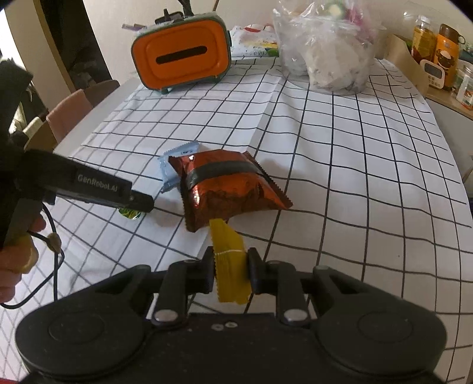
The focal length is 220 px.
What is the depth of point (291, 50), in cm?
32.9
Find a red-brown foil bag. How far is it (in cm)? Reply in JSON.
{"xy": [210, 193], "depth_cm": 17.7}
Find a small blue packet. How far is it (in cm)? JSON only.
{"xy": [171, 179], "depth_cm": 23.4}
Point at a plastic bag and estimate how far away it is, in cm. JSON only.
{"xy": [325, 40], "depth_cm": 26.8}
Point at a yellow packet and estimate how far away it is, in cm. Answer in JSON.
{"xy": [233, 287], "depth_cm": 11.8}
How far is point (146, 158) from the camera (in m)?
0.30
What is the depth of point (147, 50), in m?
0.33
